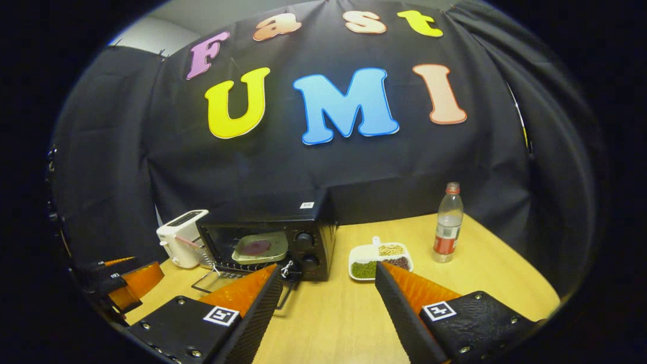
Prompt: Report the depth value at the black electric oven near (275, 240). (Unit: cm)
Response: 47.3

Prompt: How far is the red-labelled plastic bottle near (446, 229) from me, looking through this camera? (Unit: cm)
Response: 34.4

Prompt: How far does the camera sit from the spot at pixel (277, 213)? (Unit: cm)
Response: 41.5

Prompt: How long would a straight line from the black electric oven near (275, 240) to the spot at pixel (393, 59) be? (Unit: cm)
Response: 80.7

